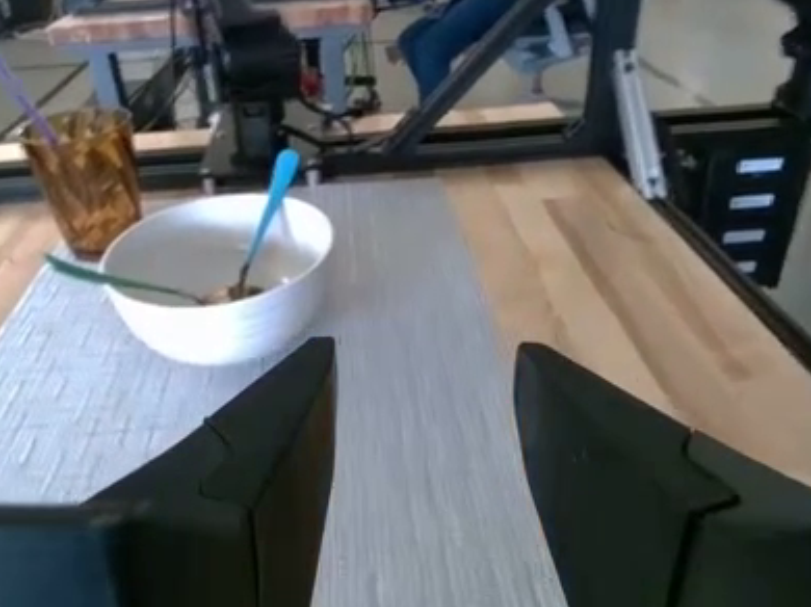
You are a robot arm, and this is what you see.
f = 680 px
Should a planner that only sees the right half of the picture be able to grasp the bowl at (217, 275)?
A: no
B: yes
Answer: A
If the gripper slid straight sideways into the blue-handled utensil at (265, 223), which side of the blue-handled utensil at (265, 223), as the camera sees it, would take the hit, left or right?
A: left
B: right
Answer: B
